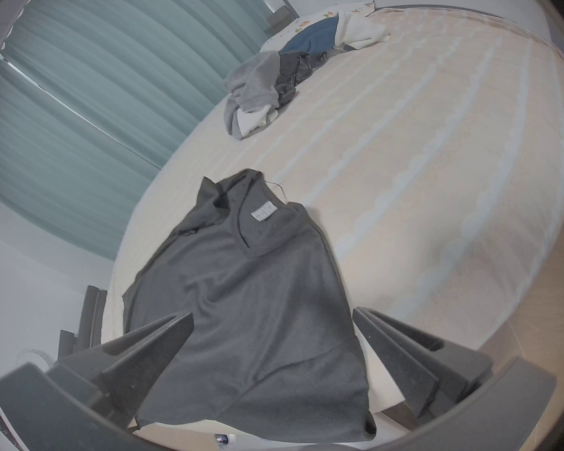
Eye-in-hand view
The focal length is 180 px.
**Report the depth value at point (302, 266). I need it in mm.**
174 millimetres

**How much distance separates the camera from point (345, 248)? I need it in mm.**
163 millimetres

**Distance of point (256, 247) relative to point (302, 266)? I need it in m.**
0.069 metres

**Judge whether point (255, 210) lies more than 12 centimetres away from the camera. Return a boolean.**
true

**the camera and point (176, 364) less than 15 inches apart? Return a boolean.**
true

